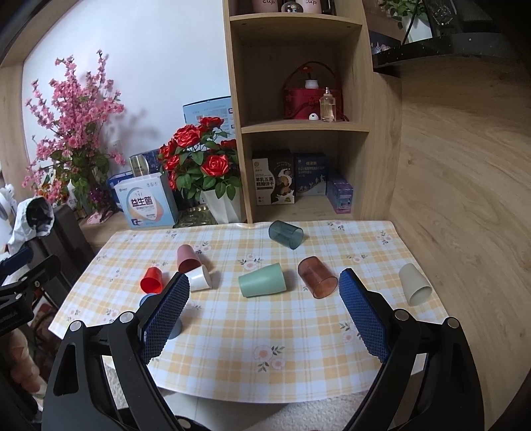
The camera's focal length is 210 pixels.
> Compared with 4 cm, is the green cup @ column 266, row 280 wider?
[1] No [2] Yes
[2] Yes
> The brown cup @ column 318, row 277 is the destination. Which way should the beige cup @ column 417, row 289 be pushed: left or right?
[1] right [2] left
[2] left
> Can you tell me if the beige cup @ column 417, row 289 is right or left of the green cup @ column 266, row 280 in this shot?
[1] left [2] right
[2] right
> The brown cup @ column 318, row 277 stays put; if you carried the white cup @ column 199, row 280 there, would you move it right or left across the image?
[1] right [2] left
[1] right
